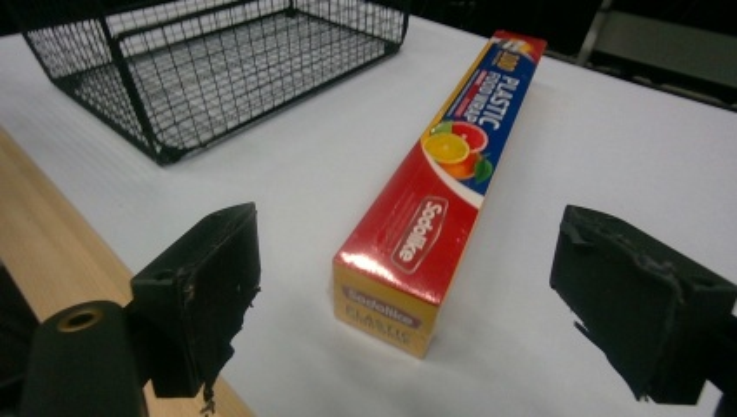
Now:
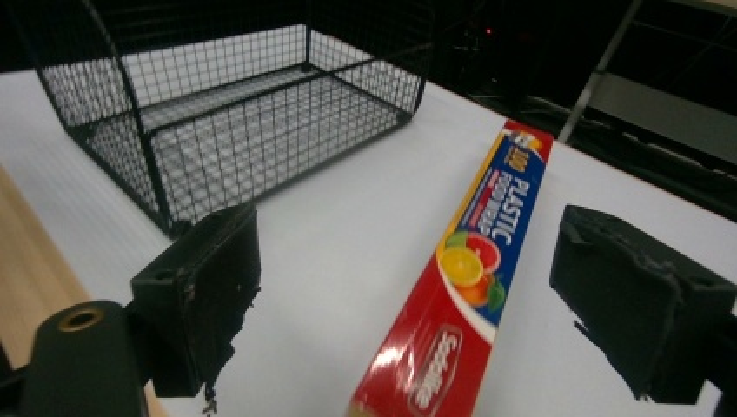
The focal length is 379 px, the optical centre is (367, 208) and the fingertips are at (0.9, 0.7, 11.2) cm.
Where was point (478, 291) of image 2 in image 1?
[464, 167]
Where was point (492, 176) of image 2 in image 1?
[480, 75]
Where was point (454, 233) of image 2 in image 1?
[440, 123]
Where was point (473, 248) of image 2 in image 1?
[459, 133]
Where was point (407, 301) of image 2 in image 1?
[390, 181]
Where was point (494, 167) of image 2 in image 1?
[482, 69]
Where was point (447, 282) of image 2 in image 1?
[431, 160]
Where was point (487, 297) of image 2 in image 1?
[473, 172]
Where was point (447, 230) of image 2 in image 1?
[432, 120]
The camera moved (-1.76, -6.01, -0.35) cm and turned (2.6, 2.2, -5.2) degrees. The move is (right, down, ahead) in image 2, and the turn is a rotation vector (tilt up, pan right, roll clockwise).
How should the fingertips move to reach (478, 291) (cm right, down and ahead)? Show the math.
Match in image 1: (464, 167)
Lens distortion: small
Without the rotation = (464, 167) rotated by (-2.6, -2.2, 5.2) degrees = (451, 193)
Shift in y = 193 - 291 = -98 px
Pixels from centre = 193 - 208 = -15 px
Depth = (focal length · move down - pixels from centre · move ahead) / shift = (379 · (-6.01) - (-15) · (-0.35)) / (-98) = (-2277.79 - 5.25) / (-98) = -2283.04 / (-98) = 23.3 cm
Right of the camera = (x - centre x) · depth / focal length = (478 - 367) · 23.3 / 379 = 6.8 cm
Down from the camera = (y - centre y) · depth / focal length = (291 - 208) · 23.3 / 379 = 5.1 cm
From the fingertips = (right, down, depth) - fingertips = (6.8, 5.1, 23.3) - (0.9, 0.7, 11.2) = (5.9, 4.4, 12.1) cm
Is that point where the fingertips would close? no
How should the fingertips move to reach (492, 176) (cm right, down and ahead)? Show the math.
Match in image 1: (480, 75)
Lens distortion: small
Without the rotation = (480, 75) rotated by (-2.6, -2.2, 5.2) degrees = (473, 105)
Shift in y = 105 - 176 = -71 px
Pixels from centre = 105 - 208 = -103 px
Depth = (focal length · move down - pixels from centre · move ahead) / shift = (379 · (-6.01) - (-103) · (-0.35)) / (-71) = (-2277.79 - 36.05) / (-71) = -2313.84 / (-71) = 32.6 cm
Right of the camera = (x - centre x) · depth / focal length = (492 - 367) · 32.6 / 379 = 10.8 cm
Down from the camera = (y - centre y) · depth / focal length = (176 - 208) · 32.6 / 379 = -2.8 cm
From the fingertips = (right, down, depth) - fingertips = (10.8, -2.8, 32.6) - (0.9, 0.7, 11.2) = (9.9, -3.5, 21.4) cm
Is that point where the fingertips would close? no
